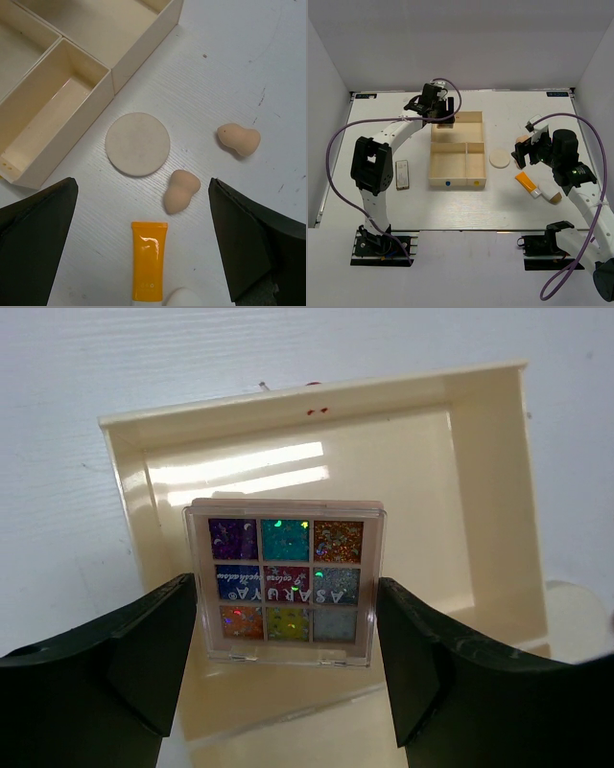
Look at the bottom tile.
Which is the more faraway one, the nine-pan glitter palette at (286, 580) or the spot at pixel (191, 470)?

spot at pixel (191, 470)

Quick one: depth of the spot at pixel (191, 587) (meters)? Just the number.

0.139

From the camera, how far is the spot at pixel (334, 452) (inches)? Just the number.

10.3

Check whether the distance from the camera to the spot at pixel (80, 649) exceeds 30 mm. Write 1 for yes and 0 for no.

1

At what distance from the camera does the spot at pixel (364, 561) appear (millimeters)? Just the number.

140

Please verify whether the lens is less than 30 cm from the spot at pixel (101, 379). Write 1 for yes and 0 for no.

1

